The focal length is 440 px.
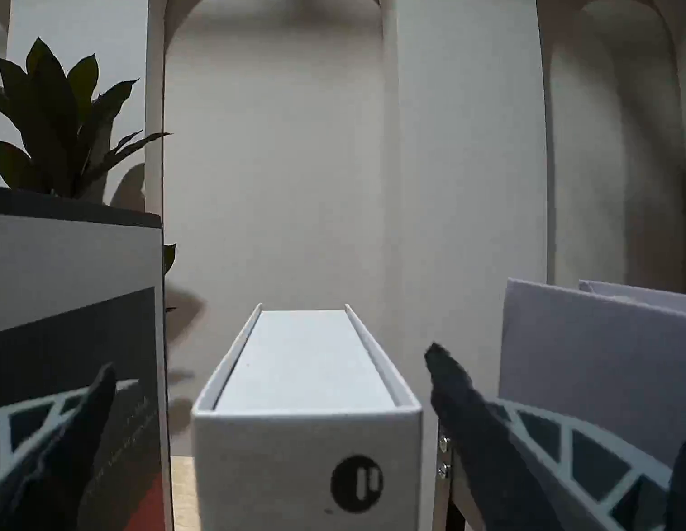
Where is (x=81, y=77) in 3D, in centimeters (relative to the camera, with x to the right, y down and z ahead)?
(-64.1, -47.4, 98.4)

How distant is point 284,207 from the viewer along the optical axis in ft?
5.07

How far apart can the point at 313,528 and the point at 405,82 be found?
57.63 inches

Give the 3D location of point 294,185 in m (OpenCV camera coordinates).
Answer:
(-0.164, -0.282, 1.547)

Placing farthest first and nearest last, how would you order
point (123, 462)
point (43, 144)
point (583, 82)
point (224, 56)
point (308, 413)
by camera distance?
point (583, 82), point (224, 56), point (43, 144), point (123, 462), point (308, 413)

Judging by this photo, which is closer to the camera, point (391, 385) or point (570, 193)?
point (391, 385)

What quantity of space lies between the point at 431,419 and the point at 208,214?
1025mm

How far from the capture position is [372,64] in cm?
156.7

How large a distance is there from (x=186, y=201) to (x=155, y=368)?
1.38m

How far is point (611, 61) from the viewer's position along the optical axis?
1698 millimetres

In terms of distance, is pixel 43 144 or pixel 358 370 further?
pixel 43 144

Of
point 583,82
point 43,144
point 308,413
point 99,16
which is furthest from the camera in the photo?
point 583,82

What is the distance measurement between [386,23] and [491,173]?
0.63m

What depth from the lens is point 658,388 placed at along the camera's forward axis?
0.09 metres

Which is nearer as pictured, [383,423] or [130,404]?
[383,423]

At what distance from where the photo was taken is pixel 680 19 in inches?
64.16

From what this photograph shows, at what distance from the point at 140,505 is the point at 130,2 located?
1547 mm

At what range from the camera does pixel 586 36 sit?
66.15 inches

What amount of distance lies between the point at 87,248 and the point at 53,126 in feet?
3.62

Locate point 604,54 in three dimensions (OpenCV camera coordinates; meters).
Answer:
(1.056, -0.833, 1.693)

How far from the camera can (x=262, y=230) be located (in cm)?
154.0

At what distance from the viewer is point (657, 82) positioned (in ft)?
5.67

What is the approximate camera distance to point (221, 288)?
1.53 metres
